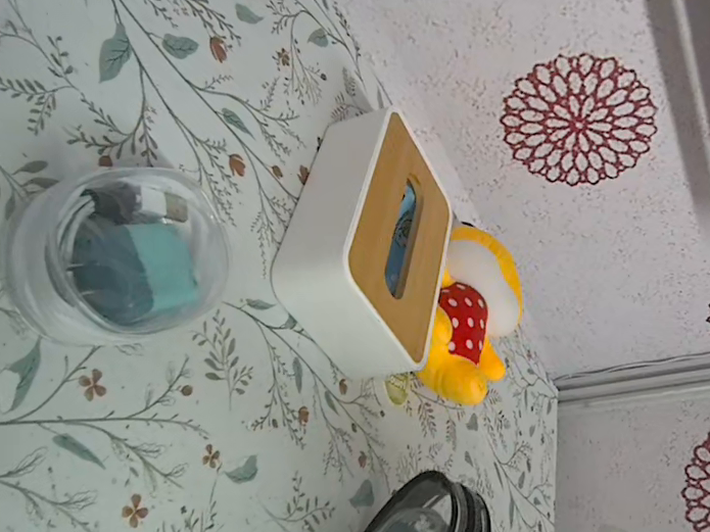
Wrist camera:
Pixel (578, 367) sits 101.6 centimeters from the camera.
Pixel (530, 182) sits 78.3 centimeters from the camera.
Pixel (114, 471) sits 36.3 centimeters from the camera.
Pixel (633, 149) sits 70.9 centimeters from the camera.
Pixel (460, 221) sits 78.9 centimeters from the camera.
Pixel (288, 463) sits 45.9 centimeters from the camera.
